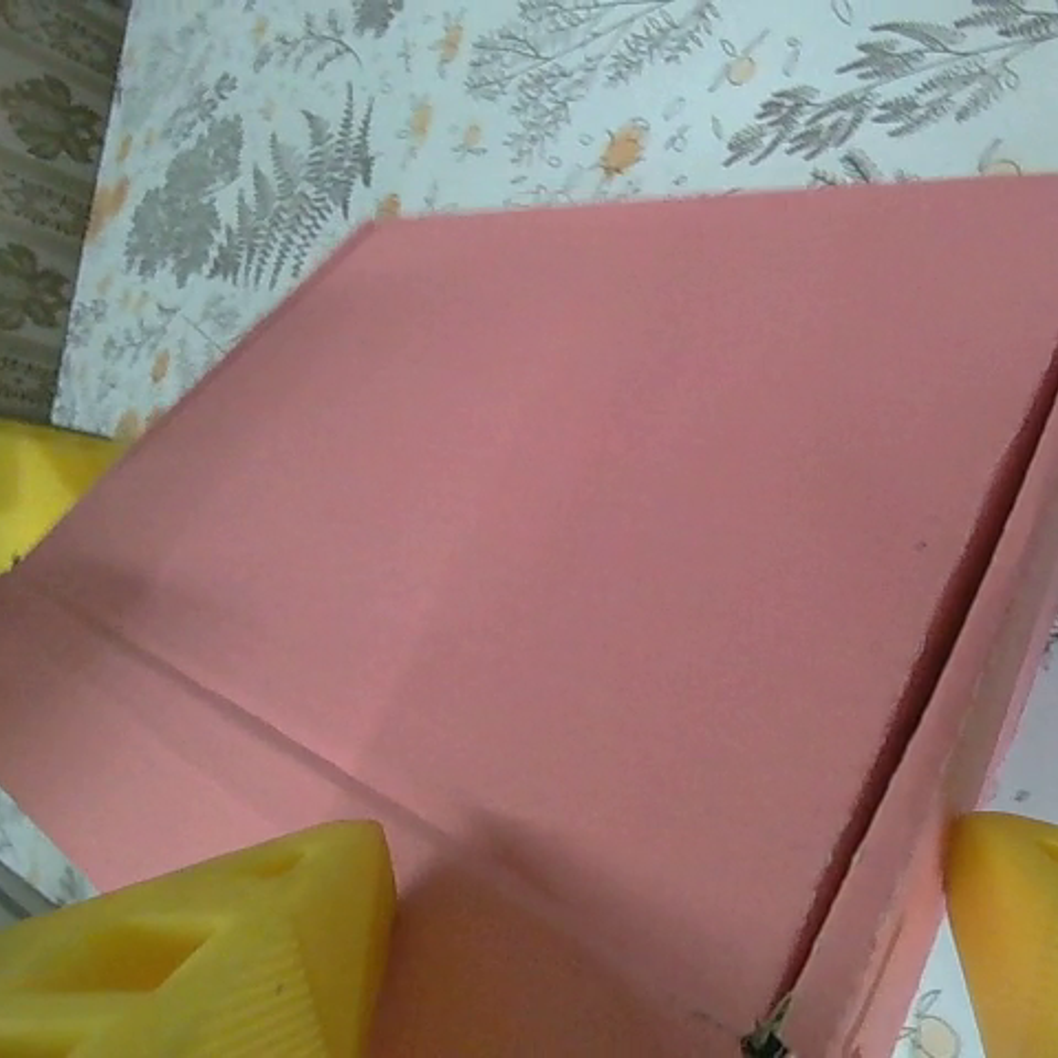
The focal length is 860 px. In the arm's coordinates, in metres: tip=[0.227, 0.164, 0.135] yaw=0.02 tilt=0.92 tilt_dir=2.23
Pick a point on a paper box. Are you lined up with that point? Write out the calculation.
Paper box: pixel (611, 508)
Spot straight below the gripper: (669, 856)
Error right in the image: about -0.018 m
Error up in the image: about 0.045 m
Image right, in the arm's axes = (cos(yaw), sin(yaw)) = (cos(0.02), sin(0.02)) = (1.000, 0.020)
Image up, in the arm's axes = (-sin(yaw), cos(yaw)) = (-0.020, 1.000)
Move = error right * image right + error up * image up = -0.018 * (1.000, 0.020) + 0.045 * (-0.020, 1.000) = (-0.019, 0.045) m
New position = tip + move = (0.227, 0.164) + (-0.019, 0.045) = (0.208, 0.209) m
Length of the move = sqrt((-0.019)^2 + 0.045^2) = 0.049 m
Lined up (within 0.02 m)? 0.049 >= 0.02, so no
